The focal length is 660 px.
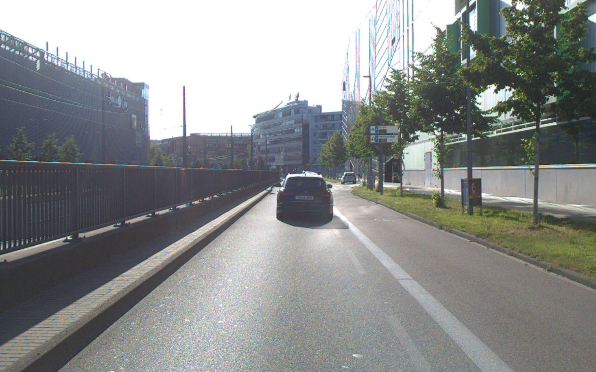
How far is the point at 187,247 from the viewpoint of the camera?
1206 cm

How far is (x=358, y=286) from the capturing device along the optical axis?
8.96 meters

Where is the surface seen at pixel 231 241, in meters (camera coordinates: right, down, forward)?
(-1.46, 1.17, 14.52)

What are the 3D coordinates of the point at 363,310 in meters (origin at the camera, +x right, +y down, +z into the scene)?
(0.73, 1.34, 7.41)

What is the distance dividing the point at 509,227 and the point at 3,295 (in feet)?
43.9

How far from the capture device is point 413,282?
9.34m

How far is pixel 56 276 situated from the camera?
7738 millimetres

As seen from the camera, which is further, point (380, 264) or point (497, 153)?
point (497, 153)

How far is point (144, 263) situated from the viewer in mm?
9935

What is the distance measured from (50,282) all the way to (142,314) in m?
1.18

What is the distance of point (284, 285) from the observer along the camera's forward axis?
8.86m

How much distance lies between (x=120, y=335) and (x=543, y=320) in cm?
427

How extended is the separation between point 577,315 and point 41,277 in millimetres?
5878

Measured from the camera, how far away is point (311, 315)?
7.27m

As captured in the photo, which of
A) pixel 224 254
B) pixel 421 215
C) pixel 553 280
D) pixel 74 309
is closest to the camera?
pixel 74 309

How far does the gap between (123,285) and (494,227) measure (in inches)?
444

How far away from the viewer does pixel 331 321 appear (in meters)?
6.91

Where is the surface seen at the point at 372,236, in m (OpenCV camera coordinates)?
(1.81, 1.17, 16.07)

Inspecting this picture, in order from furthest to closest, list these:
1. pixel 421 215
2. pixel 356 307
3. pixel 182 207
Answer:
pixel 421 215
pixel 182 207
pixel 356 307

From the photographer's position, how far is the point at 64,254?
799 cm

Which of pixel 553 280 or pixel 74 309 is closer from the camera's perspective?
pixel 74 309

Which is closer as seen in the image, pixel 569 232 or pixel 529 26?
pixel 569 232

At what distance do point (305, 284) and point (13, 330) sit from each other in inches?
163
